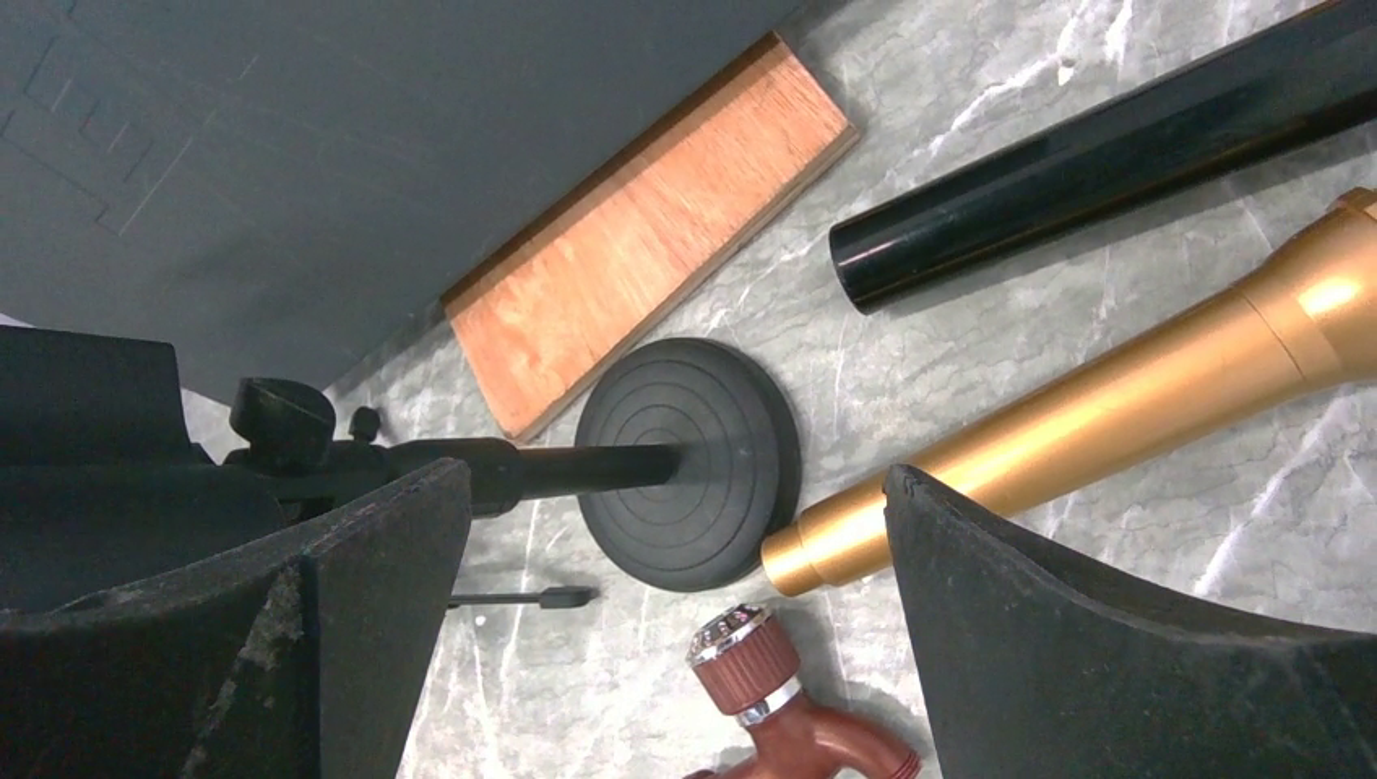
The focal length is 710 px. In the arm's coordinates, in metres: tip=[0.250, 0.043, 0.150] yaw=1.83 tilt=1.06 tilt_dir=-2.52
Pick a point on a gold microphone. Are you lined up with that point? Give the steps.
Gold microphone: at (1273, 341)
Where the gripper would land if it went straight down: (883, 462)
Gap right in the image ≈ 0.114 m
Gap up in the image ≈ 0.033 m
Image right, in the arm's axes = (cos(yaw), sin(yaw)) = (cos(1.83), sin(1.83)) = (-0.256, 0.967)
Image up, in the arm's axes = (-sin(yaw), cos(yaw)) = (-0.967, -0.256)
Move = gap right × image right + gap up × image up = 0.114 × (-0.256, 0.967) + 0.033 × (-0.967, -0.256) = (-0.061, 0.102) m
Target = tip + move = (0.250, 0.043) + (-0.061, 0.102) = (0.189, 0.145) m
Length of the move = √((-0.061)² + 0.102²) = 0.119 m
Lined up (within 0.02 m)? 0.119 ≥ 0.02, so no
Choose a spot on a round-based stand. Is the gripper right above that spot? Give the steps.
Round-based stand: at (686, 396)
Where the gripper would land if it went straight down: (883, 462)
Gap right in the image ≈ -0.079 m
Gap up in the image ≈ 0.026 m
Image right, in the arm's axes = (cos(yaw), sin(yaw)) = (cos(1.83), sin(1.83)) = (-0.256, 0.967)
Image up, in the arm's axes = (-sin(yaw), cos(yaw)) = (-0.967, -0.256)
Move = gap right × image right + gap up × image up = -0.079 × (-0.256, 0.967) + 0.026 × (-0.967, -0.256) = (-0.005, -0.083) m
Target = tip + move = (0.250, 0.043) + (-0.005, -0.083) = (0.245, -0.040) m
Length of the move = √((-0.005)² + (-0.083)²) = 0.083 m
Lined up (within 0.02 m)? 0.083 ≥ 0.02, so no
